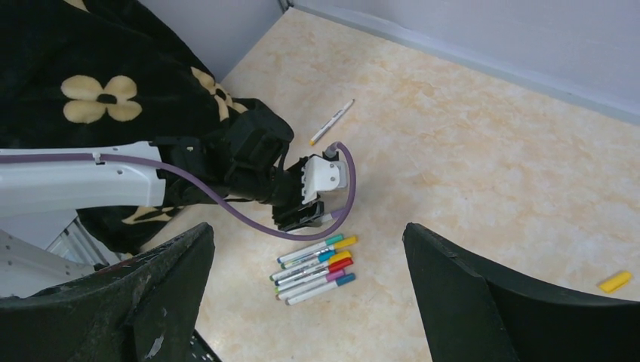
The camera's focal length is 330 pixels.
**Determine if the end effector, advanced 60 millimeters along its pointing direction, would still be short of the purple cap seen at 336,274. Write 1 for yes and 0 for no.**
1

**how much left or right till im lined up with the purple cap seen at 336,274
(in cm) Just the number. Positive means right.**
3.2

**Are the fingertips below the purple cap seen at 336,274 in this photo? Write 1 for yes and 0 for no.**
0

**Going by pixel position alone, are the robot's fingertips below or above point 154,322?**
above

